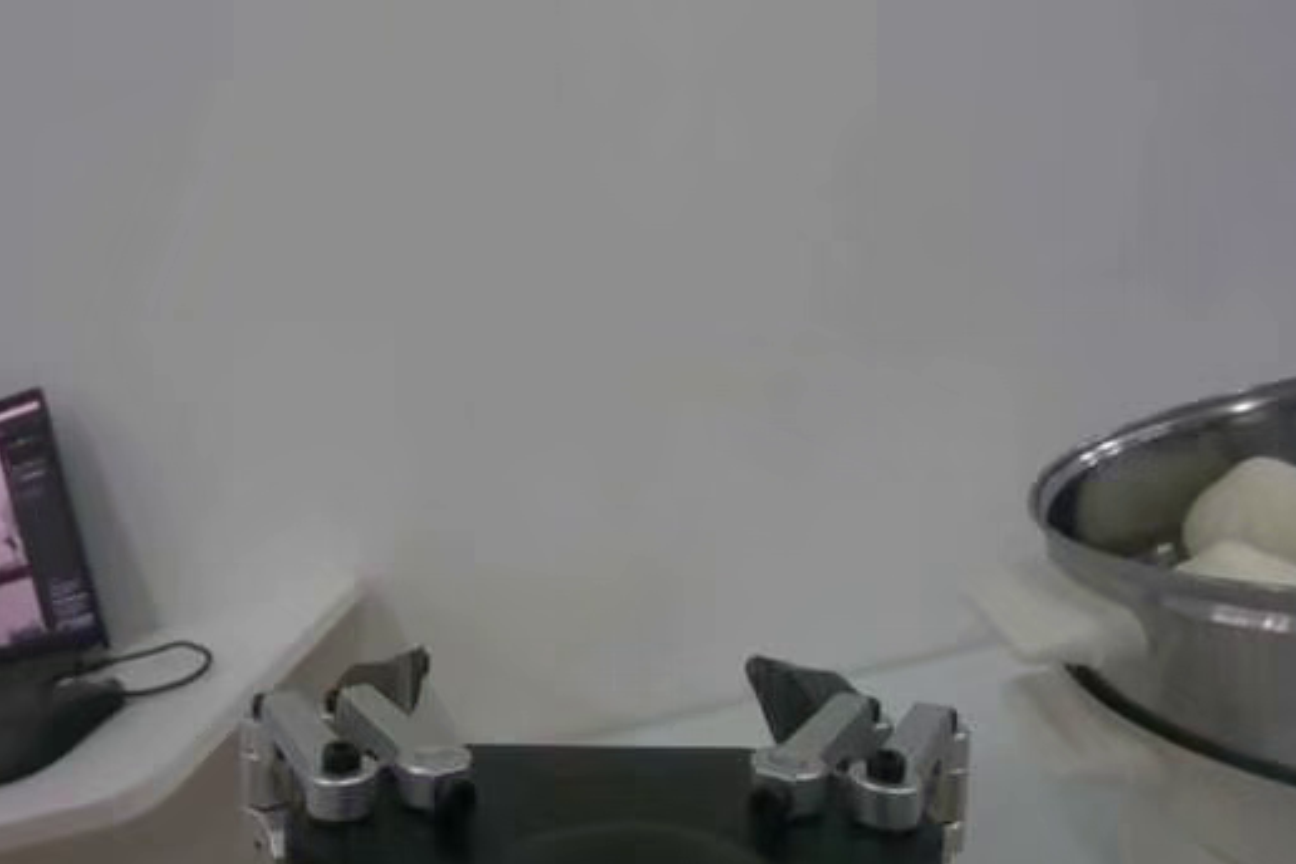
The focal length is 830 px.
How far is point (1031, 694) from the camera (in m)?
0.40
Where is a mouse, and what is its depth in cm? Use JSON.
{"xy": [38, 724], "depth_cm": 53.2}
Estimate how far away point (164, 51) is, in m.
0.71
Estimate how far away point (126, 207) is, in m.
0.74
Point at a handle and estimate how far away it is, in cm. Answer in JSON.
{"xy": [1061, 624], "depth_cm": 34.0}
